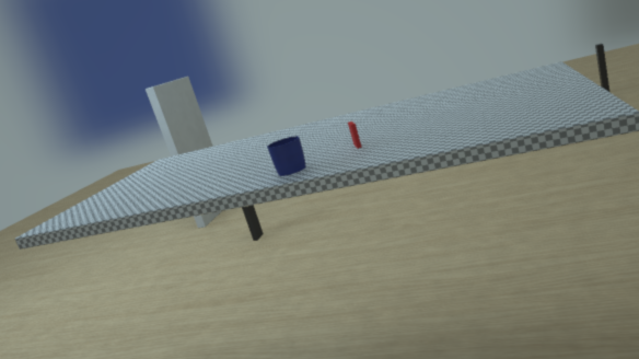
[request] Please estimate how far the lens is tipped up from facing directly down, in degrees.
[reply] 75
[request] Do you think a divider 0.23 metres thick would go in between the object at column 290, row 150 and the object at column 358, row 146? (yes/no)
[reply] No.
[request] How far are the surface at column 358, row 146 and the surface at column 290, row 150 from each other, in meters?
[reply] 0.15
